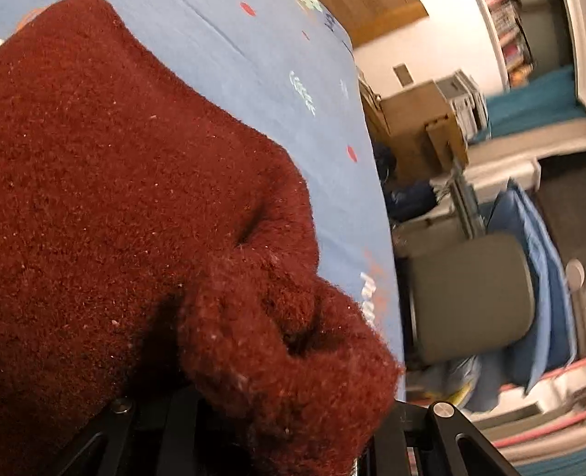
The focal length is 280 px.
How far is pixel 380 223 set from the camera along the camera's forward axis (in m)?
0.683

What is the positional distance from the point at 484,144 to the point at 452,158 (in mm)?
415

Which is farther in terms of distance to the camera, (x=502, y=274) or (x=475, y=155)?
(x=475, y=155)

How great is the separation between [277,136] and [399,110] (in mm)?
1651

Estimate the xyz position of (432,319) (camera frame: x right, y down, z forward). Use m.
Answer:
(0.519, 0.294, 0.930)

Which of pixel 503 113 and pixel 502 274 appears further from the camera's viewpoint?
pixel 503 113

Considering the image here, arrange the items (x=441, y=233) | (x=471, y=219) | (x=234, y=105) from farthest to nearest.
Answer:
(x=441, y=233) → (x=471, y=219) → (x=234, y=105)

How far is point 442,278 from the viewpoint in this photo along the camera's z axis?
0.974 m

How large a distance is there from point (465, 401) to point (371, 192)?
824 mm

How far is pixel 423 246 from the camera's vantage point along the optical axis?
1.719 metres

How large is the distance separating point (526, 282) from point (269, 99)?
0.956 meters

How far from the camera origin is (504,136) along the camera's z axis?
163.5 cm

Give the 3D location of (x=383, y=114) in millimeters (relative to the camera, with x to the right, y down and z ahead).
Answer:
(614, -839, 1726)

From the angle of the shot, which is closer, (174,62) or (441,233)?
(174,62)

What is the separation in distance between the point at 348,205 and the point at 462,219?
3.883 ft

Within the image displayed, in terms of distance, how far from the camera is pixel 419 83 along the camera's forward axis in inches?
64.53

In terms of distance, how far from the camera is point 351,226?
54.3 cm

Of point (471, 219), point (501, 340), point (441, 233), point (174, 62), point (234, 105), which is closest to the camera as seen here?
point (174, 62)

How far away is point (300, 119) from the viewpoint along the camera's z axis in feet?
1.660

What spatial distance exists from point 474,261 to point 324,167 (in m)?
0.764

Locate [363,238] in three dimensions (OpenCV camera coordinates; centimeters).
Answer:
(14.6, 0.0, 57.3)

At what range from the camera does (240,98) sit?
0.369 meters

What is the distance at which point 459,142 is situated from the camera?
5.035ft
